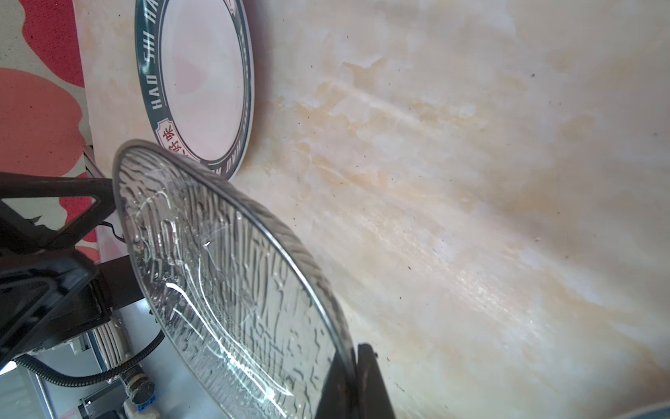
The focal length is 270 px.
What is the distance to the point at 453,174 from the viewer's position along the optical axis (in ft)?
0.42

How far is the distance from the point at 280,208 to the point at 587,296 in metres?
0.19

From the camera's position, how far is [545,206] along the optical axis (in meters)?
0.11

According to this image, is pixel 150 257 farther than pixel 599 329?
Yes

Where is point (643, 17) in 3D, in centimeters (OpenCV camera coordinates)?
(10.0, -5.8, 7.9)

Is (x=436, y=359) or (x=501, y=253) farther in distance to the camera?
(x=436, y=359)

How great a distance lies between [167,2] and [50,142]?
46.9 cm

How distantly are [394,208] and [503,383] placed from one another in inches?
4.00

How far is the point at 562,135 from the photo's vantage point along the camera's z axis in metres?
0.10

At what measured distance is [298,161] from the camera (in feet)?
0.63

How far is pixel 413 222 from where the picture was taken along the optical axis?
0.15 m

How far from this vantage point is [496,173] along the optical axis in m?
0.12

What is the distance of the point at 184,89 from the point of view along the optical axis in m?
0.26

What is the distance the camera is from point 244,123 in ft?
0.65

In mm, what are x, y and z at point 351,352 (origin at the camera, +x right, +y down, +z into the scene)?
(5, 39, 79)

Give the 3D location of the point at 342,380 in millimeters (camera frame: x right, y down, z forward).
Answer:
(2, 44, 74)

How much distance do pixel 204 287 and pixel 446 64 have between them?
0.16 meters

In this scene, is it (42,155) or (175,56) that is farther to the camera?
(42,155)

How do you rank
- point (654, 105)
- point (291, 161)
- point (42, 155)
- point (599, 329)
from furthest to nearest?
1. point (42, 155)
2. point (291, 161)
3. point (599, 329)
4. point (654, 105)

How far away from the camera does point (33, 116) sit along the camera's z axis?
0.49m

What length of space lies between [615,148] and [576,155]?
0.035ft

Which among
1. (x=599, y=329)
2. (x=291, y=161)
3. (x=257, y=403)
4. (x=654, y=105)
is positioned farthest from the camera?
(x=291, y=161)

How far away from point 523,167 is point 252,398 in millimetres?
171
